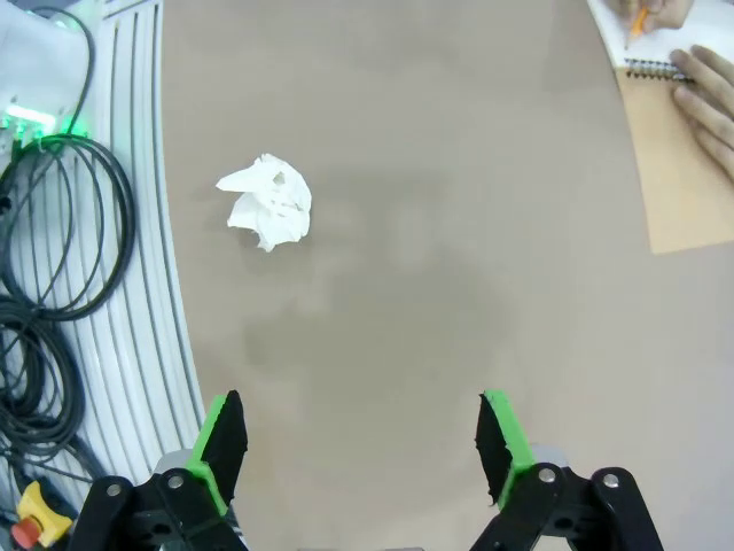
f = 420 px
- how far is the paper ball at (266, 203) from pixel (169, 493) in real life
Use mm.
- Somewhere around 174mm.
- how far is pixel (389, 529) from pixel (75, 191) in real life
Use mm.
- Somewhere around 482mm.
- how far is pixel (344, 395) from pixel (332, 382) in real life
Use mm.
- Somewhere around 12mm.
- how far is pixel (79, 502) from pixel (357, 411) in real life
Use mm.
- Somewhere around 484mm.
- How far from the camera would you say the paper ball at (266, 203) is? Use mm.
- 228mm from the camera.
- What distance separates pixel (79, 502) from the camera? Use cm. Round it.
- Estimated at 43cm.
